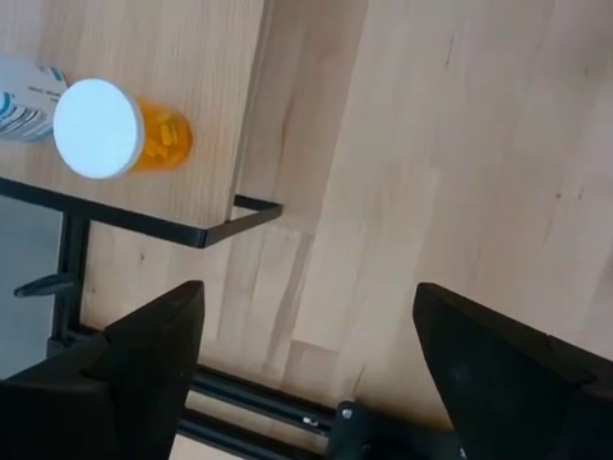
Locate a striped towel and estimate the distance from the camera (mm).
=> I can't spot any striped towel.
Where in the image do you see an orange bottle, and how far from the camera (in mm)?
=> (120, 130), 185 mm
